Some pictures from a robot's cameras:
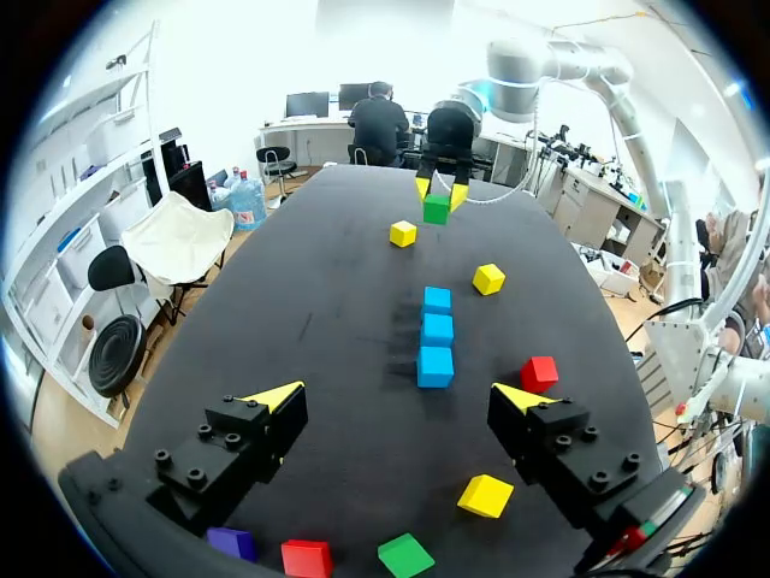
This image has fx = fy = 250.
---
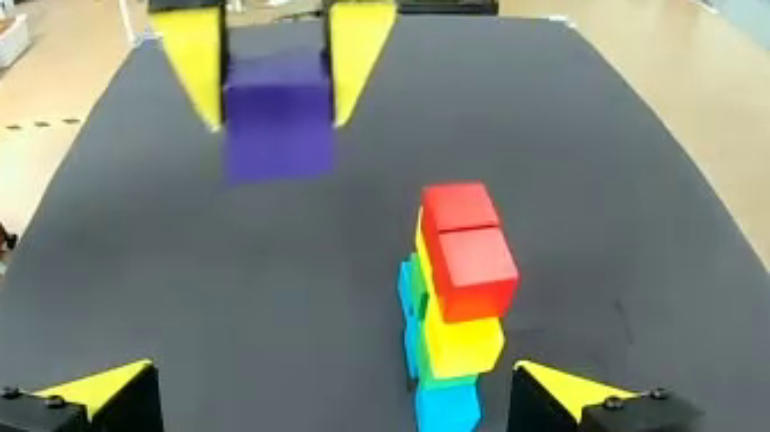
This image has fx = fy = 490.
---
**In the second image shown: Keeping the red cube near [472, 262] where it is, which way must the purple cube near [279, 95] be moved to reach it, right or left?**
right

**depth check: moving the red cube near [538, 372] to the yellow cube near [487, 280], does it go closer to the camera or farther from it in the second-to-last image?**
farther

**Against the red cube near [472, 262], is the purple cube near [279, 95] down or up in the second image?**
up

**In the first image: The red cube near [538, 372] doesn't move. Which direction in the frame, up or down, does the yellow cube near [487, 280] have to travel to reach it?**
down

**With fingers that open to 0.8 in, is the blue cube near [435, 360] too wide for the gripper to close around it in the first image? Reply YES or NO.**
YES.

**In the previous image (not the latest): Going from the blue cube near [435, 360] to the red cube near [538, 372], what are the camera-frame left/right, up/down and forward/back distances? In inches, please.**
right 4.4, then down 0.7, then back 0.2

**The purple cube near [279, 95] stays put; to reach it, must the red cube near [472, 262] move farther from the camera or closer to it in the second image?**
closer

